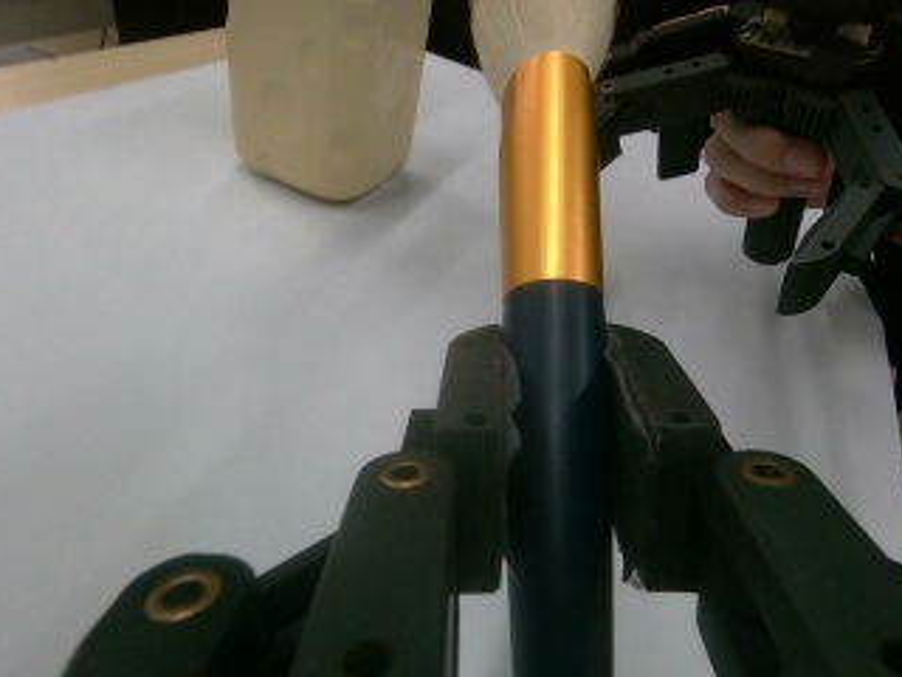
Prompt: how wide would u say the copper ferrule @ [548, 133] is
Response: 15 mm

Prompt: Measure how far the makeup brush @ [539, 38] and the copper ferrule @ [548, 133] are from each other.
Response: 20 mm

